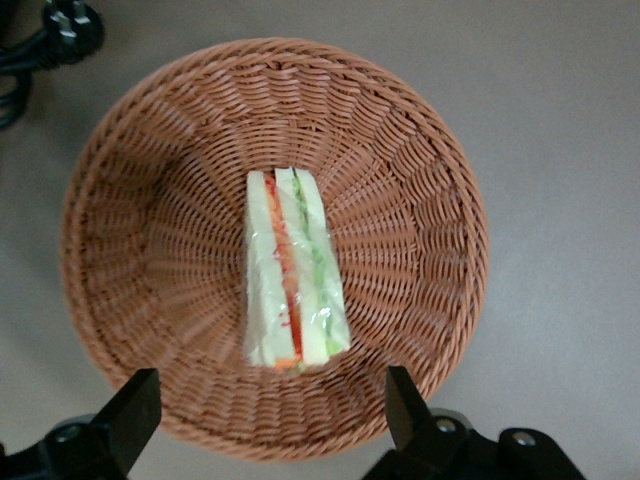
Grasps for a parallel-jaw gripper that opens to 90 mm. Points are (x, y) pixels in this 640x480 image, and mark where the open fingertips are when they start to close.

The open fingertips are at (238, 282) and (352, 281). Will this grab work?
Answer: Yes

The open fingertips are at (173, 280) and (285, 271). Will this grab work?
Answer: No

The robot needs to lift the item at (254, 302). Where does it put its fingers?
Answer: [[227, 299], [359, 274]]

